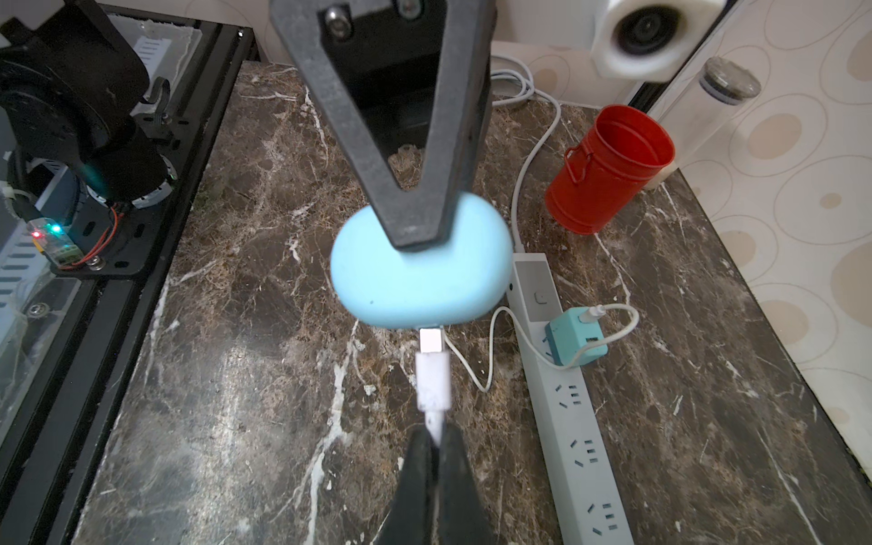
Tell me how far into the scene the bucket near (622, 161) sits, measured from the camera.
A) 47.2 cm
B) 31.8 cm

B

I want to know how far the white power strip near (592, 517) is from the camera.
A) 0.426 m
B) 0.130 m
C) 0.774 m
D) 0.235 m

D

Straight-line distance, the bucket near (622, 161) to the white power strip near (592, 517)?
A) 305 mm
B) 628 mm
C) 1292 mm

A

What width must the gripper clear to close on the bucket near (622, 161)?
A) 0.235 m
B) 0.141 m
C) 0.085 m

C

